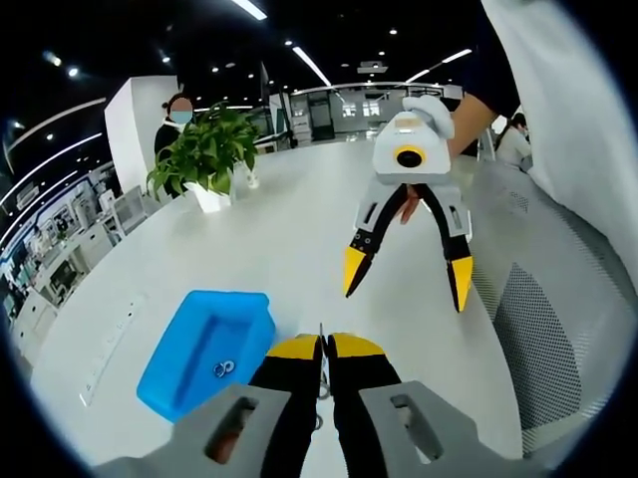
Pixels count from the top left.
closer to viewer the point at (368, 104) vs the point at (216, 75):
point at (216, 75)
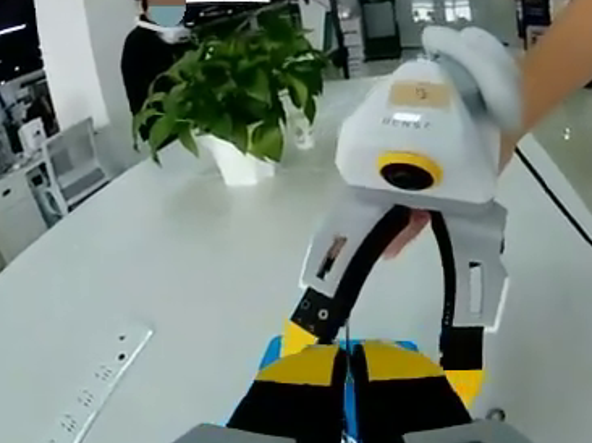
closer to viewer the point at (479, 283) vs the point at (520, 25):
point at (479, 283)
